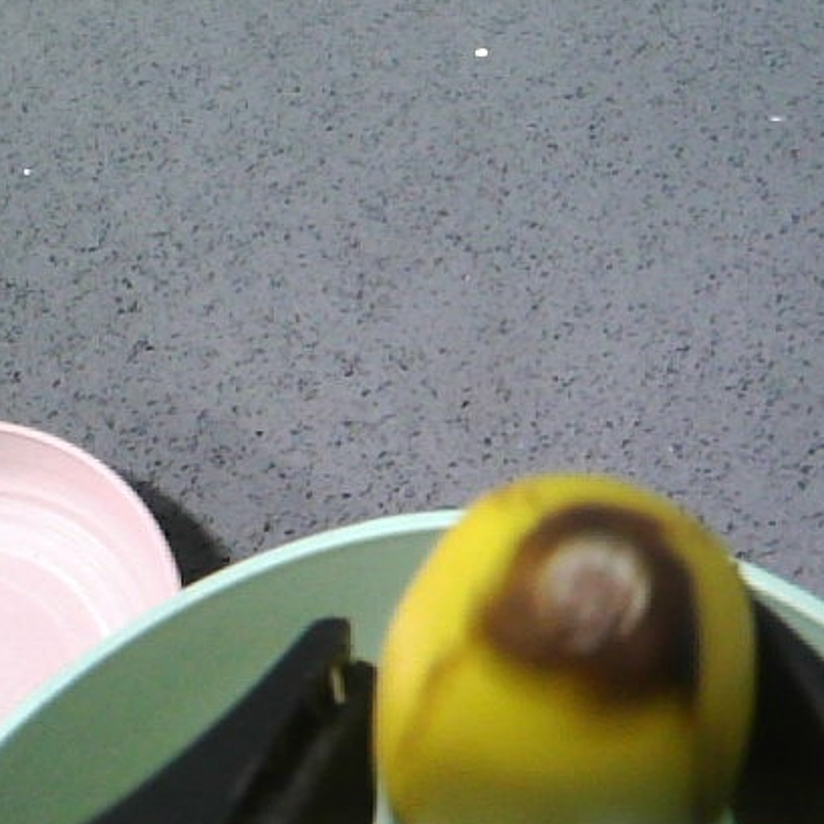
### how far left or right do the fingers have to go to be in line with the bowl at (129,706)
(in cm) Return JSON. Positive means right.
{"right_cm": -7.3}

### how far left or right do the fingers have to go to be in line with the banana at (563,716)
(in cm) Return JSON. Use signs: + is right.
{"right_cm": 0.1}

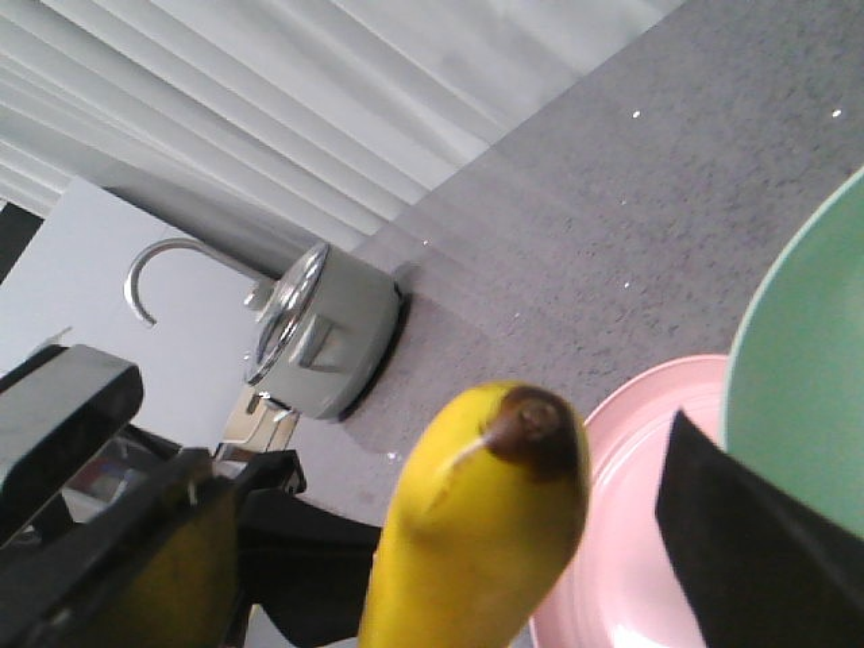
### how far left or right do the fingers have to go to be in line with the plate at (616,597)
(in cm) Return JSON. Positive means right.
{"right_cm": 9.8}

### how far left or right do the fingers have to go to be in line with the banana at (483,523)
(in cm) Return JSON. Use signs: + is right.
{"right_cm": 0.6}

